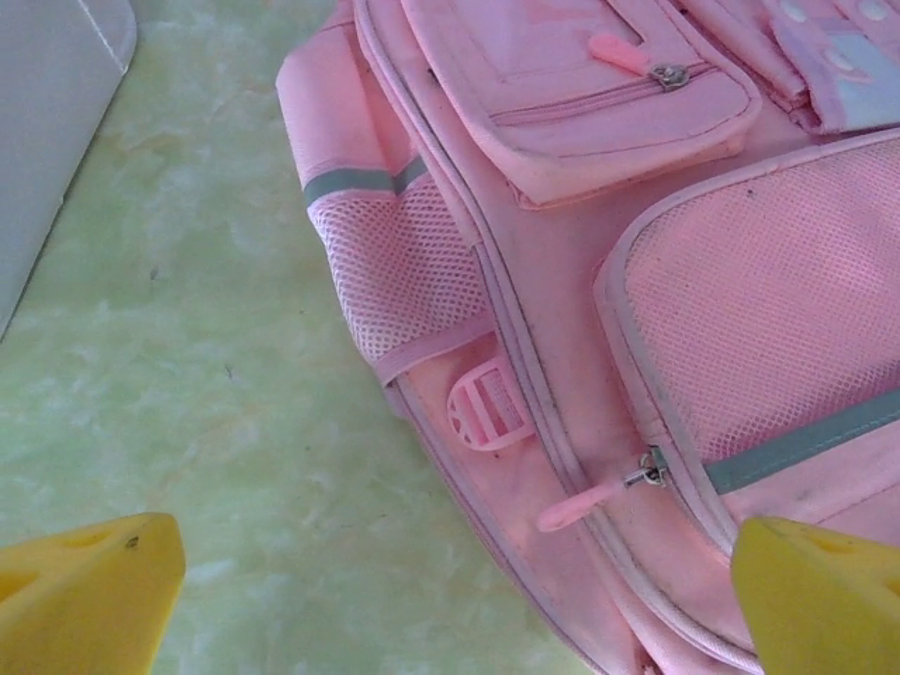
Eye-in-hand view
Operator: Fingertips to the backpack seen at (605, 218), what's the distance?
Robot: 140 mm
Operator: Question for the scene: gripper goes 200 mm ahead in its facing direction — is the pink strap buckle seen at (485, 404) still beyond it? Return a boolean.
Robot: false
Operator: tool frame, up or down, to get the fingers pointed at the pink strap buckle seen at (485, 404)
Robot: down
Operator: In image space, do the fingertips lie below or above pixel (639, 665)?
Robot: above
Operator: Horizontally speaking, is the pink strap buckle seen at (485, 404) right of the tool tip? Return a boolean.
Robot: true
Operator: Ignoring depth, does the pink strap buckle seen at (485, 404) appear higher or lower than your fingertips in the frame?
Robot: higher
